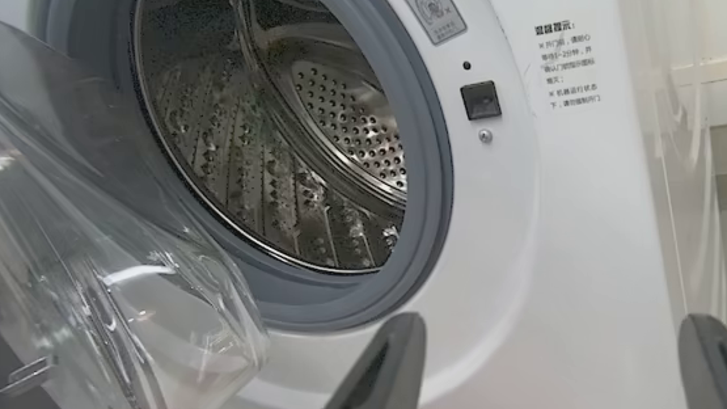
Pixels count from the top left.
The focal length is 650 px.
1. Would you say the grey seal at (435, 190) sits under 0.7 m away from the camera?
Yep
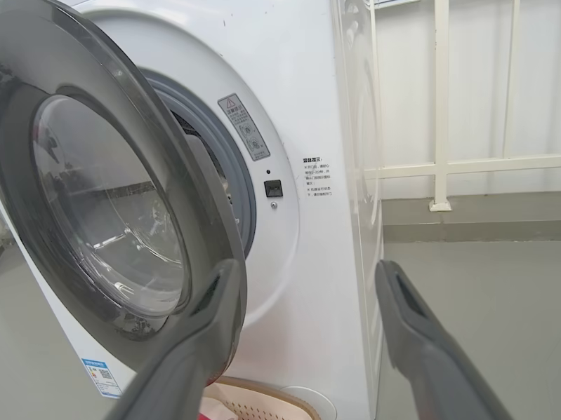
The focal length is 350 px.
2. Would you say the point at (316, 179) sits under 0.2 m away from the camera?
Nope
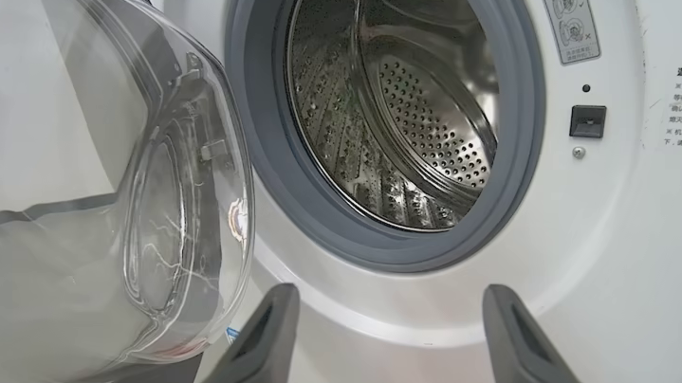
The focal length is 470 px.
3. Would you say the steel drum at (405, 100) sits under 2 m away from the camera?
Yep
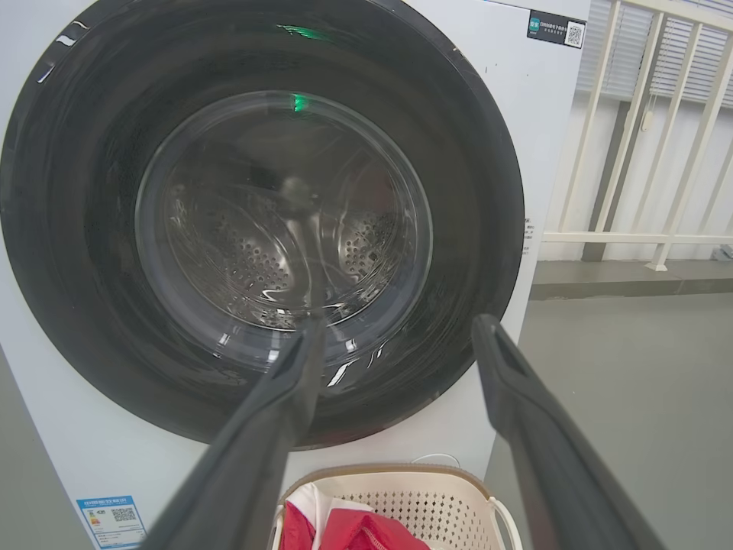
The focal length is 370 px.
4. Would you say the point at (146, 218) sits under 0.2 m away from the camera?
Nope
